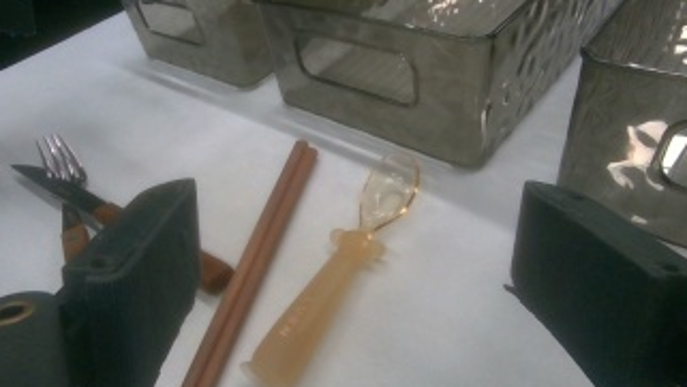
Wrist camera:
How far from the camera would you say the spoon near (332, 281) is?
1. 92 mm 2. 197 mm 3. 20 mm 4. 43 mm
2
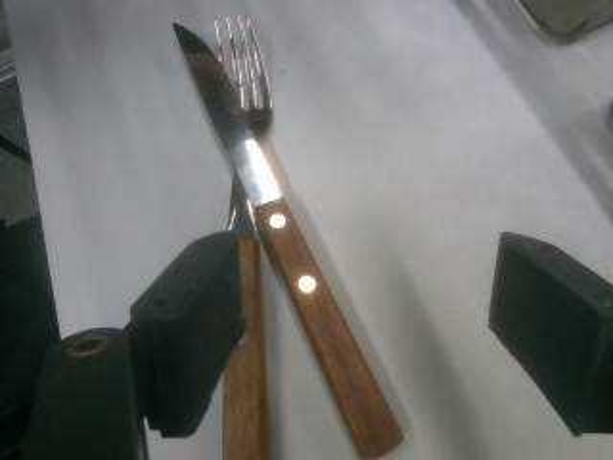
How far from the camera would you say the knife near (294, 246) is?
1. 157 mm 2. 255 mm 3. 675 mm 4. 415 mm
1
